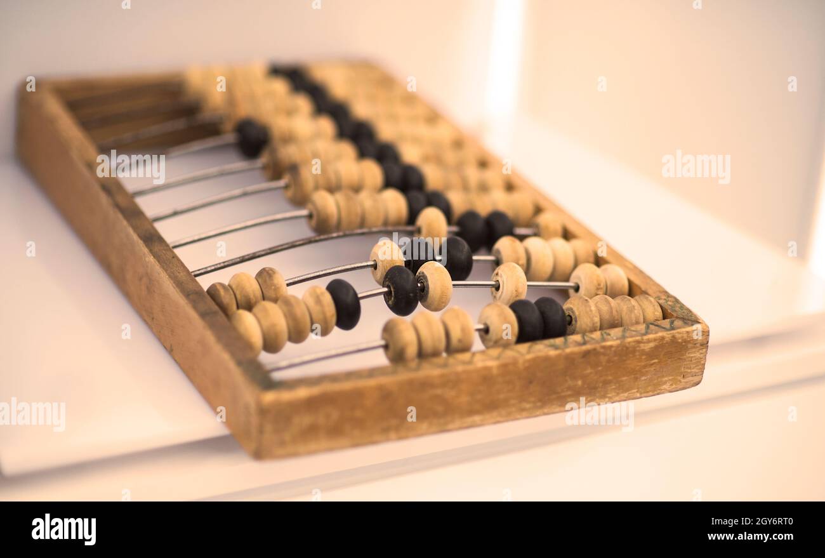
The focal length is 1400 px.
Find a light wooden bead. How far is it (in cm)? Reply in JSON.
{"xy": [271, 325], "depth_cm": 52.2}
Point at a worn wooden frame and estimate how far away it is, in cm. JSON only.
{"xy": [343, 390], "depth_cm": 47.9}
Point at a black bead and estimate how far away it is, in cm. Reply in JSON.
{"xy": [345, 304], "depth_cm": 53.5}
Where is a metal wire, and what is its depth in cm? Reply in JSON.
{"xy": [299, 244], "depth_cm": 59.2}
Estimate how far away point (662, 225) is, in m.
0.694
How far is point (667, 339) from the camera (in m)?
0.529
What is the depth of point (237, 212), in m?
0.673
